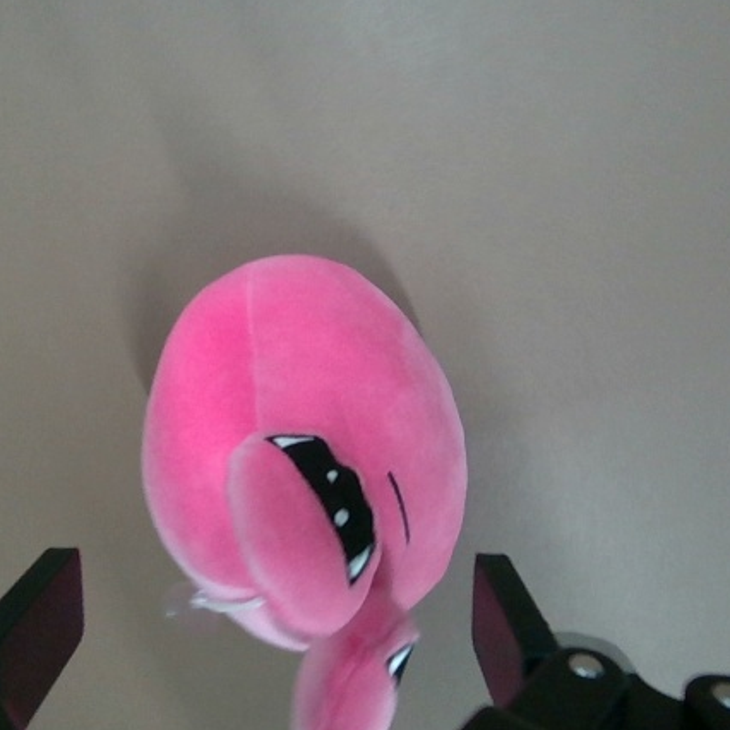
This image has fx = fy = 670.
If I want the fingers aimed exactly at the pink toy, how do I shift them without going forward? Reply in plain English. 0.6 cm to the right and 2.2 cm up, roughly.
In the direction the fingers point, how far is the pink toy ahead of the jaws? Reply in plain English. It's 3.6 cm.
